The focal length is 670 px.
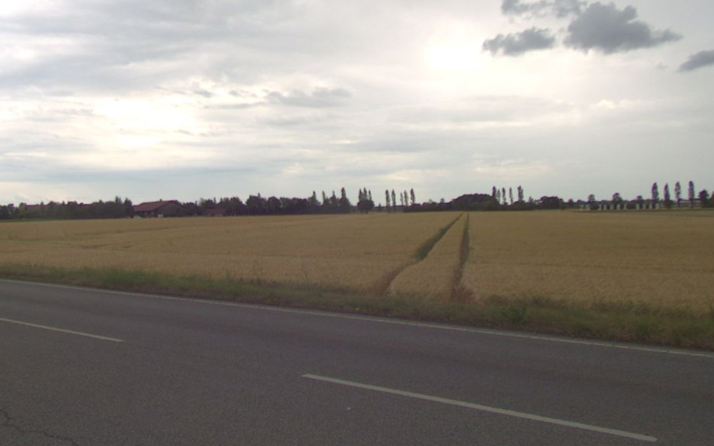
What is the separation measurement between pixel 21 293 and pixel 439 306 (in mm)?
9271

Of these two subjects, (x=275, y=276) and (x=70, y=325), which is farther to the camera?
(x=275, y=276)

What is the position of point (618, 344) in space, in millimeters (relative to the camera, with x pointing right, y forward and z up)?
(3130, 8840, -1441)

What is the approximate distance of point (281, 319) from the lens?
10617mm

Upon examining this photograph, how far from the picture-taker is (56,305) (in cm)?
1201

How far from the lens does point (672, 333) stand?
9101 mm

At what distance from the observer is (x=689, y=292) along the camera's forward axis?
1414cm

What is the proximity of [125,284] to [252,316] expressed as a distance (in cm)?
534

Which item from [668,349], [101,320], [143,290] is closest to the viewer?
[668,349]

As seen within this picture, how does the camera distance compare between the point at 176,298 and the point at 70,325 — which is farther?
the point at 176,298

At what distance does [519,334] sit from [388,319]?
2.11 m

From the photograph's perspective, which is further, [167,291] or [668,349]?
[167,291]

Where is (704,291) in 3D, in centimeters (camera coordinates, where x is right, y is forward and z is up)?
(659, 1425, -128)

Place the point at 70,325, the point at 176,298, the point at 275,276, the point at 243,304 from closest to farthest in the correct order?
the point at 70,325 → the point at 243,304 → the point at 176,298 → the point at 275,276

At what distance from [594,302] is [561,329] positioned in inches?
151

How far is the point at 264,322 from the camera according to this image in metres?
10.3

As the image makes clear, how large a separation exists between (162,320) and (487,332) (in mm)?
4833

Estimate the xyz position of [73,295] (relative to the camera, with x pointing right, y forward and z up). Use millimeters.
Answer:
(-6258, 14001, -1568)

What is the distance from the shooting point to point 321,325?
10.00 meters

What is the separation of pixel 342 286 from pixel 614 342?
7896 mm

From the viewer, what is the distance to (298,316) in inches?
427

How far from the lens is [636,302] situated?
41.6 feet

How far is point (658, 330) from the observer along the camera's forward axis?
9290 millimetres
